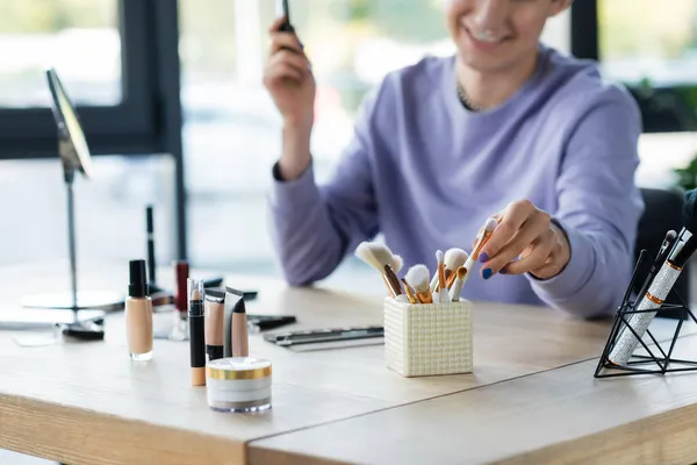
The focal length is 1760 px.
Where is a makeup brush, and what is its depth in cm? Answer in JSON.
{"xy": [480, 244], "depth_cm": 195.8}
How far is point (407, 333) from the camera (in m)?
1.918
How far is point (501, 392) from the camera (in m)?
1.849
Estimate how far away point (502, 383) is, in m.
1.892
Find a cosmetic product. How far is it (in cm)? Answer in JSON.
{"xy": [653, 299], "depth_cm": 192.2}
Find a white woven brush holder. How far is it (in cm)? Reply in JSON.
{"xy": [428, 337], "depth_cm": 192.4}
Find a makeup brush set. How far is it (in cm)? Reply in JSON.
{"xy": [428, 308], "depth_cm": 192.0}
